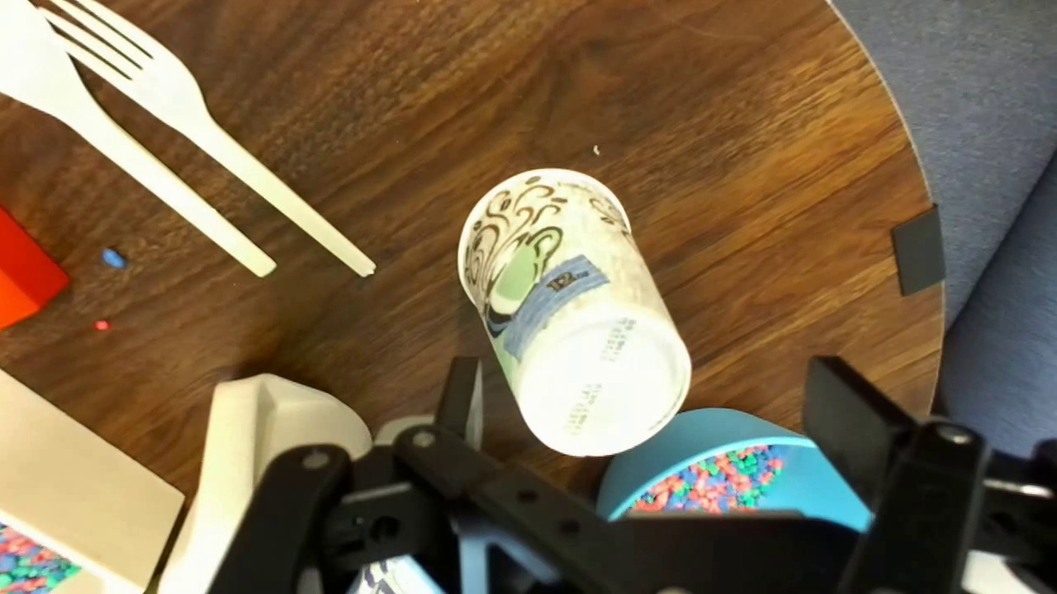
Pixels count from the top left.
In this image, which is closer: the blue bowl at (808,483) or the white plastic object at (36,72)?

white plastic object

